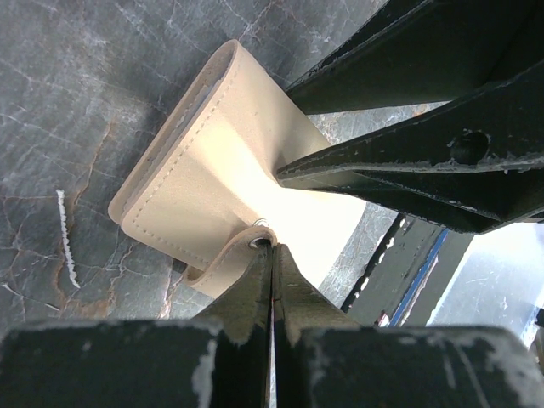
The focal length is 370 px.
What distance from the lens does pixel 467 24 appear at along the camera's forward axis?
0.106 m

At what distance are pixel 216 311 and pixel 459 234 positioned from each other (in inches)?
11.32

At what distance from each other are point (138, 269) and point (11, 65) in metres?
0.076

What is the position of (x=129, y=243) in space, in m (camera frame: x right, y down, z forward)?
(-0.052, 0.014, 0.133)

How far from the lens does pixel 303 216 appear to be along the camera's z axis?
6.43 inches

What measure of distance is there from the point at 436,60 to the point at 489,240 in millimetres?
305

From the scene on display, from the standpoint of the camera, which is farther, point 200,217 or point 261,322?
point 200,217

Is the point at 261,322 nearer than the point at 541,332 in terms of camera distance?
Yes

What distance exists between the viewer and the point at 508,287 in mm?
458

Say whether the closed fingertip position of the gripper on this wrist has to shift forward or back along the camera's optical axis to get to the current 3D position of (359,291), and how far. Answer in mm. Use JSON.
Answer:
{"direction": "forward", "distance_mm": 91}

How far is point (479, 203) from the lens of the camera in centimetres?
11.6

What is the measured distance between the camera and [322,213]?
6.72 inches

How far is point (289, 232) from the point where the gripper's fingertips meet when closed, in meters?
0.015

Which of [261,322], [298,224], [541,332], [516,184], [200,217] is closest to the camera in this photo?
[261,322]

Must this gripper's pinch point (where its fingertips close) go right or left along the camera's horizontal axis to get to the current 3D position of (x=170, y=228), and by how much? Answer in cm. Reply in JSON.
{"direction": "left", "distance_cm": 3.4}

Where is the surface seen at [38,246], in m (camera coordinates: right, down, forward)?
(-0.073, 0.013, 0.115)

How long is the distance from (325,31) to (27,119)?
124 millimetres

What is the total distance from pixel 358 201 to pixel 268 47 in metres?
0.086

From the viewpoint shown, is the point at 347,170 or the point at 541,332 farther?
the point at 541,332

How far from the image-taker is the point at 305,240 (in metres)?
0.168

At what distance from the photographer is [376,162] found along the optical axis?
0.107 m

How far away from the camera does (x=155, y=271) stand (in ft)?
0.469

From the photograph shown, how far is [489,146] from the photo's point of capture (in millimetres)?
79

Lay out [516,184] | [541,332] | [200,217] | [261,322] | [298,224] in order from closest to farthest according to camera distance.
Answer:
[261,322] → [516,184] → [200,217] → [298,224] → [541,332]

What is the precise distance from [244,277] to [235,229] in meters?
0.039

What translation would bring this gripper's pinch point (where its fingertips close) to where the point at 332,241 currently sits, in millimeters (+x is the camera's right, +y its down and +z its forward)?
(30, 0, 31)

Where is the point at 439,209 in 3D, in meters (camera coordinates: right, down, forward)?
(0.062, 0.002, 0.136)
